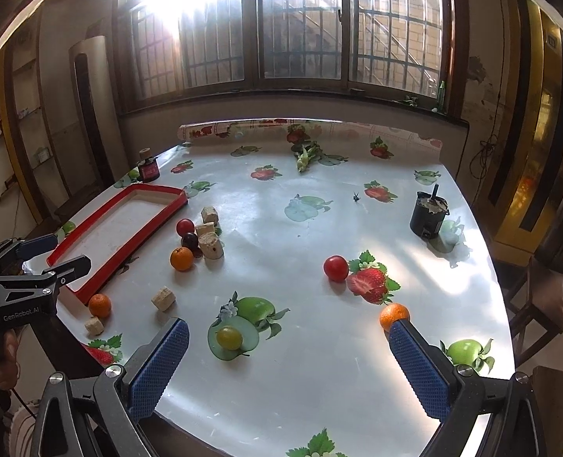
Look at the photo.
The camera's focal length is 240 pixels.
Where in the image can you see a black cup?
(428, 215)
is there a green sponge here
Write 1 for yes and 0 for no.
0
Range to pixel (192, 99)? A rough figure will do. Say it as you would aloud.
one hundred fifty-two centimetres
